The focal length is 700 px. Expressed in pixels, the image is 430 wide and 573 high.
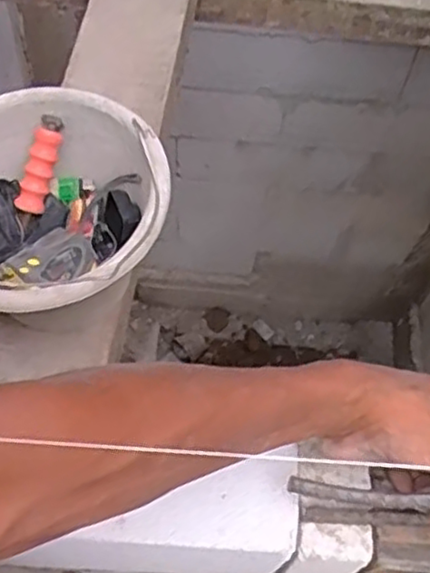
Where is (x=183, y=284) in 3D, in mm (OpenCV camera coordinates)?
(-126, -6, 2790)

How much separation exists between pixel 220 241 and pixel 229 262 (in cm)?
13.4

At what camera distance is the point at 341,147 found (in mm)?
2136

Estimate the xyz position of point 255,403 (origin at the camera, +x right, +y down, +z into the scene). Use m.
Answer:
(0.021, 0.062, 0.366)

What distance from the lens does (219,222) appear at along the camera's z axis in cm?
246.5

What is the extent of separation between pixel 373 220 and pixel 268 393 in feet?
6.971

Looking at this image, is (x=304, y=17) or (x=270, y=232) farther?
(x=270, y=232)

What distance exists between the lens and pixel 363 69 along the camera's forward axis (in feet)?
6.132

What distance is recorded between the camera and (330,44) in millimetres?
1806

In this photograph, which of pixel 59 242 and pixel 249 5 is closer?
pixel 59 242

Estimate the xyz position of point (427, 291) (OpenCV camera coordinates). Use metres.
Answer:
(0.782, 0.019, 2.630)

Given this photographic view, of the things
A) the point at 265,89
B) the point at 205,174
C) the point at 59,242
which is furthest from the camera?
the point at 205,174

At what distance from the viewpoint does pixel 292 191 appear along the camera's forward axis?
7.619 feet

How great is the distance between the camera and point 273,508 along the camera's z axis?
18.25 inches

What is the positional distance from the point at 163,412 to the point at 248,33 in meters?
1.617

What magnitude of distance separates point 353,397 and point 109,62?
0.714m

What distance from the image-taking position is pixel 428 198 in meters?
2.295

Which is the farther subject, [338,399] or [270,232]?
[270,232]

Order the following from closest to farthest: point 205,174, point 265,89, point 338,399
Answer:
1. point 338,399
2. point 265,89
3. point 205,174

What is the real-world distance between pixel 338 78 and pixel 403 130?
0.865 feet

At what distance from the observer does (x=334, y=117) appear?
6.674 ft

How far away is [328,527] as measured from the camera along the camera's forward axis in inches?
18.73

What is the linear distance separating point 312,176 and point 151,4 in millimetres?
1270
